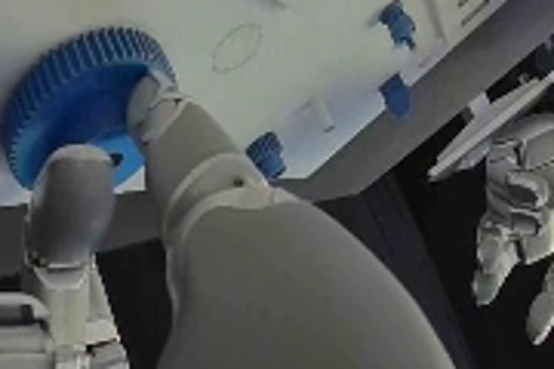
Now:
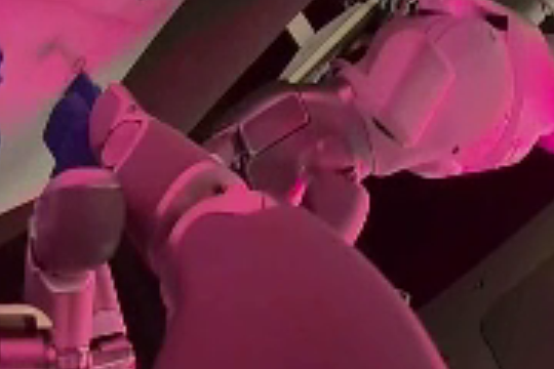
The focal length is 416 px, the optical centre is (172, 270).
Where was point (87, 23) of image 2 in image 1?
[423, 33]
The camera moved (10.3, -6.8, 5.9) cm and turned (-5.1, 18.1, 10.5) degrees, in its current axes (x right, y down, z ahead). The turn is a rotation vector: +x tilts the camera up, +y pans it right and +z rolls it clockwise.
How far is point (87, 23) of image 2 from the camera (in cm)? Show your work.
In image 1: (423, 33)
Lens distortion: too large to triangulate
Depth ≈ 19.0 cm
